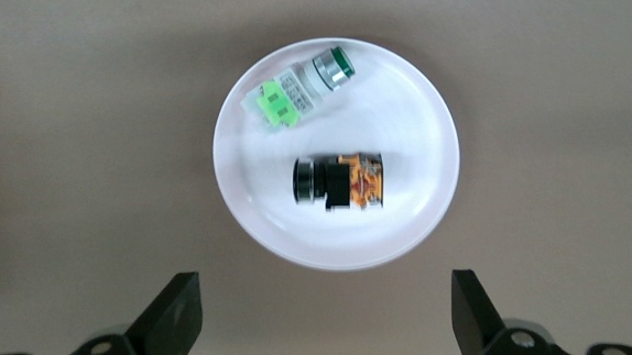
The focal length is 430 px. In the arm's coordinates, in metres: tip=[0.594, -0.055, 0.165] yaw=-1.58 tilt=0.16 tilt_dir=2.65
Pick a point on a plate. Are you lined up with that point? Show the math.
Plate: pixel (389, 111)
Where the gripper would land: (353, 142)
Offset right in the picture ≈ 0.028 m
Offset up in the picture ≈ 0.025 m
Picture right, in the arm's axes = (cos(yaw), sin(yaw)) = (cos(-1.58), sin(-1.58)) = (-0.009, -1.000)
Picture up, in the arm's axes = (-sin(yaw), cos(yaw)) = (1.000, -0.009)
Move = offset right * picture right + offset up * picture up = 0.028 * (-0.009, -1.000) + 0.025 * (1.000, -0.009) = (0.025, -0.028) m
Goal = tip + move = (0.594, -0.055) + (0.025, -0.028) = (0.619, -0.083) m
Distance to move = sqrt(0.025^2 + (-0.028)^2) = 0.038 m
Lined up (within 0.02 m)? 0.038 >= 0.02, so no
